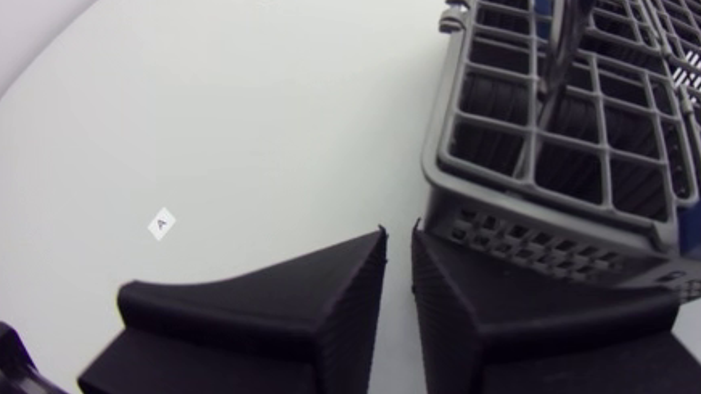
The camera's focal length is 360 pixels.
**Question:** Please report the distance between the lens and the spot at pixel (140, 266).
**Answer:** Roughly 197 mm from the viewpoint.

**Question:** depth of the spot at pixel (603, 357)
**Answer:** Close to 35 mm.

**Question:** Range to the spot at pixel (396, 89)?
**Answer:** It's about 235 mm away.

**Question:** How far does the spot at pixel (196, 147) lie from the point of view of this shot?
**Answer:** The camera is 230 mm from the spot at pixel (196, 147).

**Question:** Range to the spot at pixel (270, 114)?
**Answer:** It's about 235 mm away.

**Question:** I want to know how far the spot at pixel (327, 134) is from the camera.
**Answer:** That's 224 mm.

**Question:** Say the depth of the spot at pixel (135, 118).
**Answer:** 248 mm from the camera.

